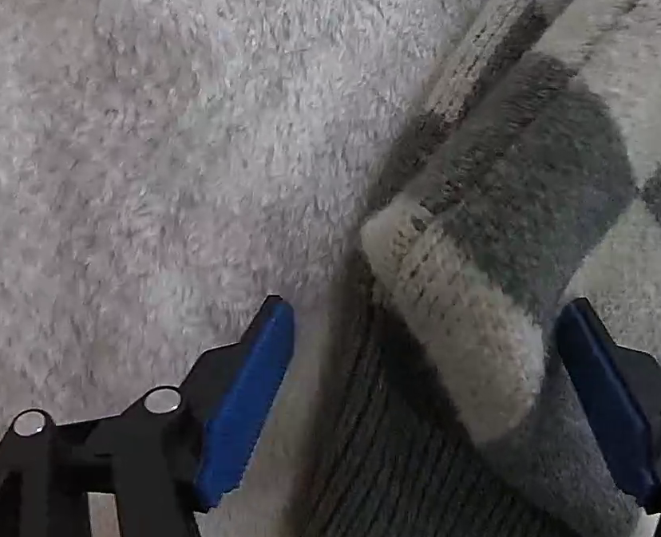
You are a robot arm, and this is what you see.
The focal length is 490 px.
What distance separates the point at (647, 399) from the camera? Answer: 7.1 centimetres
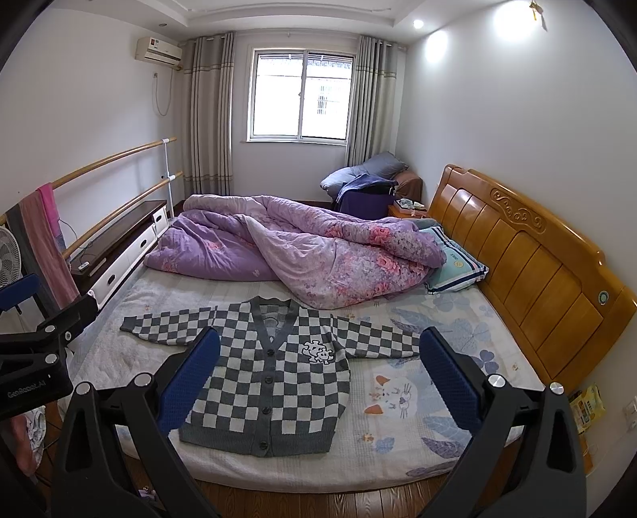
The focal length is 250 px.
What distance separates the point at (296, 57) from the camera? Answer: 262.7 centimetres
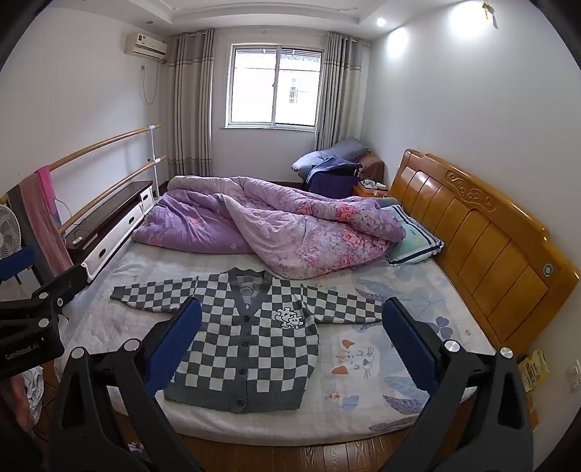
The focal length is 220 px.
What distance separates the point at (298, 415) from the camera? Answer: 54.6 centimetres
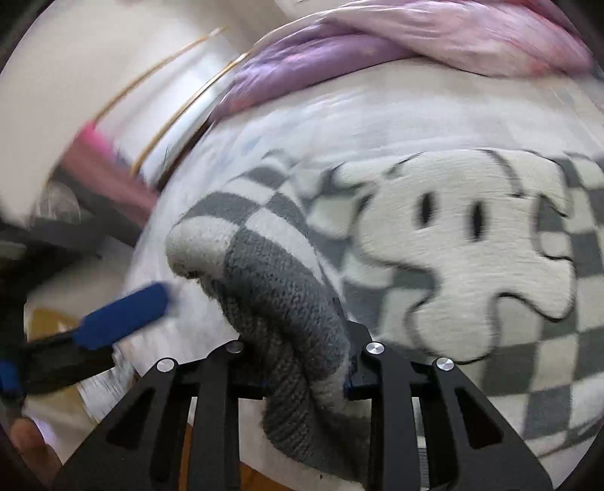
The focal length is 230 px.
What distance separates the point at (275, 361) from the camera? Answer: 7.1 centimetres
